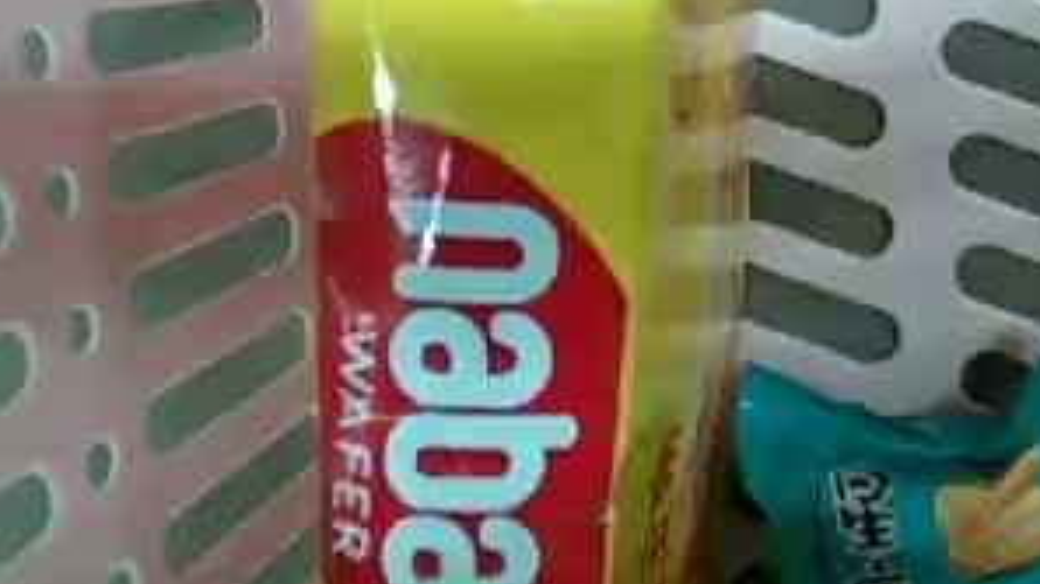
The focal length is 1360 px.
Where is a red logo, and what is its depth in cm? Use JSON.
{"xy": [470, 309], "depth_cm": 13.3}
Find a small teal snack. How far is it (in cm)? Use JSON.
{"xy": [929, 519], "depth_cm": 19.0}
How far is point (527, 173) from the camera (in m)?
0.132
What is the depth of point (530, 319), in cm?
13.3
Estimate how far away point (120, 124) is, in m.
0.172
